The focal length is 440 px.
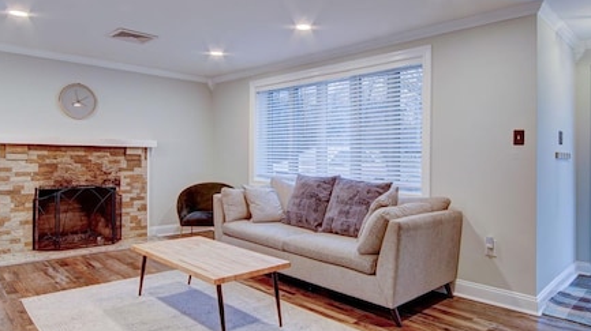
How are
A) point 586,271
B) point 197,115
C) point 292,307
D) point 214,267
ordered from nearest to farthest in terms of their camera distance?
point 214,267 → point 292,307 → point 586,271 → point 197,115

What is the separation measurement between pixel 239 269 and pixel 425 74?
235 centimetres

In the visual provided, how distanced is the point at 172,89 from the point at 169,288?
3.27 m

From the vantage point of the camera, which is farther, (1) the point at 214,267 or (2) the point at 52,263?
(2) the point at 52,263

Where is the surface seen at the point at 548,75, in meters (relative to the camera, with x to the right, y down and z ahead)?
(1.99, -0.71, 3.46)

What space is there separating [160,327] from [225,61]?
11.1 ft

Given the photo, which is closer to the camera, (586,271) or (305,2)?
(305,2)

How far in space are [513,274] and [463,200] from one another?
67 centimetres

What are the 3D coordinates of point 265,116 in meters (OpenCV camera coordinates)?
(-0.39, -0.65, 5.80)

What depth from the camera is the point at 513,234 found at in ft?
11.1

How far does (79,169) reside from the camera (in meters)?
5.36

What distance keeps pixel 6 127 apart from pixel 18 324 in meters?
2.73

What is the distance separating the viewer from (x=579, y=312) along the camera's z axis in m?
3.29

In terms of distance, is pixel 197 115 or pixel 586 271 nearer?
pixel 586 271

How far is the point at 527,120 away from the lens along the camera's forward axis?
3.29 metres

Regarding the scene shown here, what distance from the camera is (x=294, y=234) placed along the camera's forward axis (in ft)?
12.8

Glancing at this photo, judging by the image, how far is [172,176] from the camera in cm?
620

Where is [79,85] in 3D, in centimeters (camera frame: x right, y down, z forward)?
(-260, -97, 535)

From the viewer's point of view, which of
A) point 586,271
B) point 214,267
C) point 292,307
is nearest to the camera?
point 214,267

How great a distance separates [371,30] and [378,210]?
1730 millimetres

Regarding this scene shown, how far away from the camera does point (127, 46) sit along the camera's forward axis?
4.69 m

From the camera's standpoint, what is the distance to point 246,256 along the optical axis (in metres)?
3.16

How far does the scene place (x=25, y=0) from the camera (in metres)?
3.31
